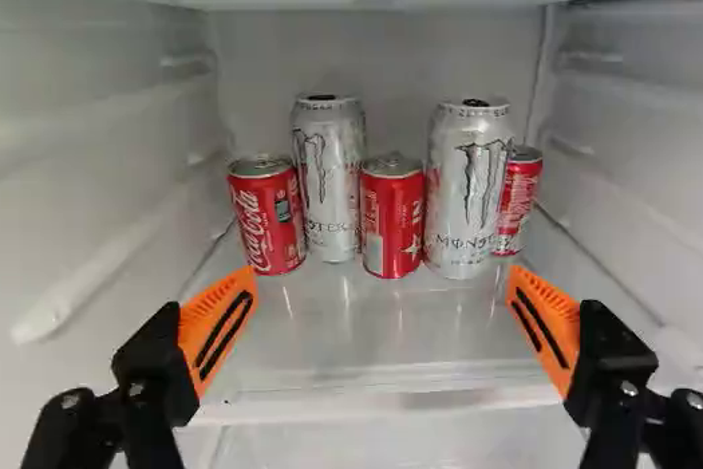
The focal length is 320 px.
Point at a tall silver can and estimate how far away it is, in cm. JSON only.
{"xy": [328, 122], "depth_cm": 25.3}
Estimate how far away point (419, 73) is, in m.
0.361
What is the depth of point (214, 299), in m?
0.144
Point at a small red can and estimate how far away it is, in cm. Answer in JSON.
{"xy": [524, 166], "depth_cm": 27.9}
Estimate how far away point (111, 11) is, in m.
0.202
